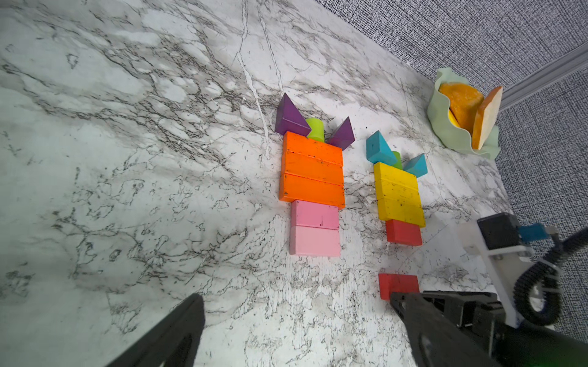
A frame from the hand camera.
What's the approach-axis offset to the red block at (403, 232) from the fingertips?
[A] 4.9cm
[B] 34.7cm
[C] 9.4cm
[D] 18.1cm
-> D
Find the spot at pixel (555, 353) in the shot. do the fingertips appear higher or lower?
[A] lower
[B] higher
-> B
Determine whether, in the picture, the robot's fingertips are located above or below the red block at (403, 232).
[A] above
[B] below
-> B
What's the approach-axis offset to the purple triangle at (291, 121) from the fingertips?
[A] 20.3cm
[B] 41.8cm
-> A
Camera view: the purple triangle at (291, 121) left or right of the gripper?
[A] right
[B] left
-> B
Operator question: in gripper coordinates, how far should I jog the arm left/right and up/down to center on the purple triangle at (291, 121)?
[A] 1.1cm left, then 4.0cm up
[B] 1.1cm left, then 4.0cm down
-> A
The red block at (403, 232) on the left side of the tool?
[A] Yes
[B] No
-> B
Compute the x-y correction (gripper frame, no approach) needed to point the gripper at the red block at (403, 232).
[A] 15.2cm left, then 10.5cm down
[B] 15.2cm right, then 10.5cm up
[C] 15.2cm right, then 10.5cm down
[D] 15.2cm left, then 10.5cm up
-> C
